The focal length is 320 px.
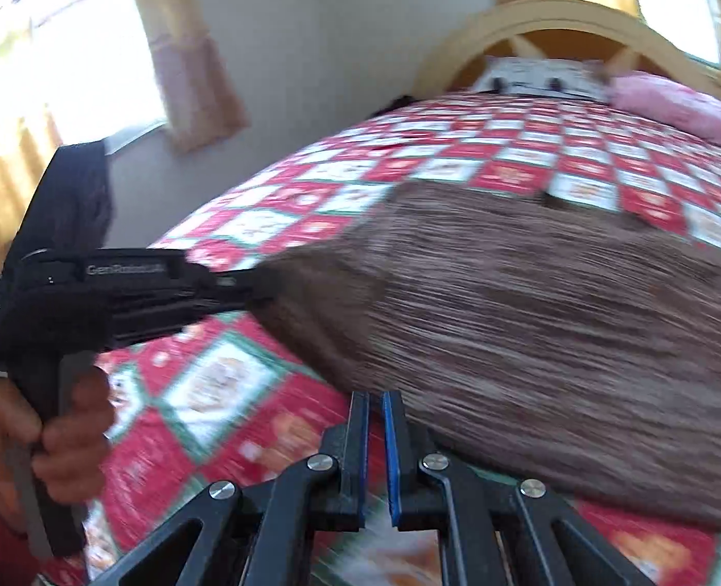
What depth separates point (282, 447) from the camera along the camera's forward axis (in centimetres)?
15.6

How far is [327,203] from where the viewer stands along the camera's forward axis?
0.425 meters

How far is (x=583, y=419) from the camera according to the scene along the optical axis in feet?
0.367

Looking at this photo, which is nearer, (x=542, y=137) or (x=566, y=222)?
(x=566, y=222)

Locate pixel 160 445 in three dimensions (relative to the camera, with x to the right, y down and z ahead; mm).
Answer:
(-144, 105, 173)

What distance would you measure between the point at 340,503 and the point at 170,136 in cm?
156.1

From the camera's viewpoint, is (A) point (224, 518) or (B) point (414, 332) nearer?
(A) point (224, 518)

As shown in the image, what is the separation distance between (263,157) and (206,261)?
137.1 cm

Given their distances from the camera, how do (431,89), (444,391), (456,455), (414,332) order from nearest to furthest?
(456,455)
(444,391)
(414,332)
(431,89)

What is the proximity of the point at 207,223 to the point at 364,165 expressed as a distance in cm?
30.5

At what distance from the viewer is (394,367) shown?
17.3 cm

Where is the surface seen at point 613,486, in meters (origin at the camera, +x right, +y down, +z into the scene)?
(0.109, 0.081, 0.083)

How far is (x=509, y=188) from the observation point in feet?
1.073

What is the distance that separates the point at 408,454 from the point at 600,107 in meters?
1.302

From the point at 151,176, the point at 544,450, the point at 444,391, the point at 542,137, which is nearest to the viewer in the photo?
the point at 544,450

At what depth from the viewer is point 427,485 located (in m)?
0.066

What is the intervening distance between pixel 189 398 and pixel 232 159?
4.950ft

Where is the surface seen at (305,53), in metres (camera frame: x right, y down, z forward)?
(-0.345, -1.465, 1.495)

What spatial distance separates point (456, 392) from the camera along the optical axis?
14.9 cm

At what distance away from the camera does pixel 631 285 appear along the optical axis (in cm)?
14.8

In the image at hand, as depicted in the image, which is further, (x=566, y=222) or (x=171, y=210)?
(x=171, y=210)

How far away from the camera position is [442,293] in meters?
0.203

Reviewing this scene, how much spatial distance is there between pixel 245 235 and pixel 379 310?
0.288m
